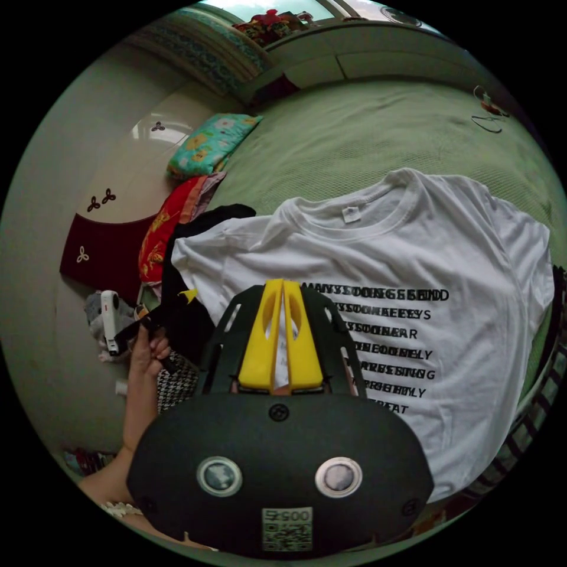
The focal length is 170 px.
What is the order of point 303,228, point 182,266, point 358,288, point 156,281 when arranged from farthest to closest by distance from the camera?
point 156,281
point 182,266
point 303,228
point 358,288

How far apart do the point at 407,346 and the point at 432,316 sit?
53 mm

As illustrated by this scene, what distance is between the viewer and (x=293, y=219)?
0.286 m

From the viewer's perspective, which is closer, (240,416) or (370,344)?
(240,416)

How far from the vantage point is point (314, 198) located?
1.017 ft

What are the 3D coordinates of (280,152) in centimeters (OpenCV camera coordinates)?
(-1.5, -44.5, 44.0)

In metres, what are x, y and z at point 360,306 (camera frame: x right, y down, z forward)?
(0.108, 0.027, 0.222)

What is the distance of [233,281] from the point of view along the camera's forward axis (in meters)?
0.312

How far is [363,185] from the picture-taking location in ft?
0.847

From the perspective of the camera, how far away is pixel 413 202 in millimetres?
193

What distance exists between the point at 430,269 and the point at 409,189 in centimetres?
13.9

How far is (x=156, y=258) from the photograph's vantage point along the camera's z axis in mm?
566

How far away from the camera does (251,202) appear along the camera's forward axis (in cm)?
42.8

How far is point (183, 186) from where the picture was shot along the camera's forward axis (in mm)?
629

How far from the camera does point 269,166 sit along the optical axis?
1.457 ft

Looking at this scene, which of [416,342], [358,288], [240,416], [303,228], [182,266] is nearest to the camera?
[240,416]

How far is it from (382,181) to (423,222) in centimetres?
10.4

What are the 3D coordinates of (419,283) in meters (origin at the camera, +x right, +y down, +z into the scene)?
(0.183, -0.005, 0.182)

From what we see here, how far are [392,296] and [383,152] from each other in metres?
0.321

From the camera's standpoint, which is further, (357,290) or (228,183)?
(228,183)

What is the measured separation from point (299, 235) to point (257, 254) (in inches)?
3.48

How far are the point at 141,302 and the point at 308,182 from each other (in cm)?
104.2

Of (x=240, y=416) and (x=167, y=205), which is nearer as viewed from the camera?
(x=240, y=416)
